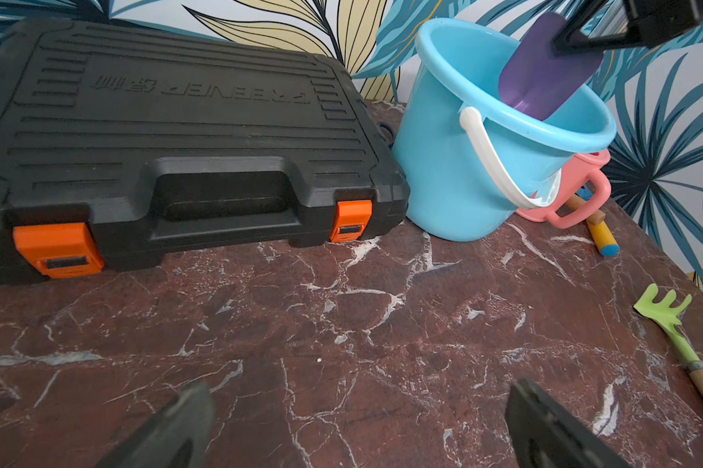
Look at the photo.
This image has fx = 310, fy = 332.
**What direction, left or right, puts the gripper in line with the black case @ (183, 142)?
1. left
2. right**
1

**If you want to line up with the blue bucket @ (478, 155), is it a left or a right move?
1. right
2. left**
1

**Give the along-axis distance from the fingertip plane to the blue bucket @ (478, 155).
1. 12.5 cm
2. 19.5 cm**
2

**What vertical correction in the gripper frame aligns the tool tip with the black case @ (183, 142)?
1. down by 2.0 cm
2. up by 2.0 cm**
2

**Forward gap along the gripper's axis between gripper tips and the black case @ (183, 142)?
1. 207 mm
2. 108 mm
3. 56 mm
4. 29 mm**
1

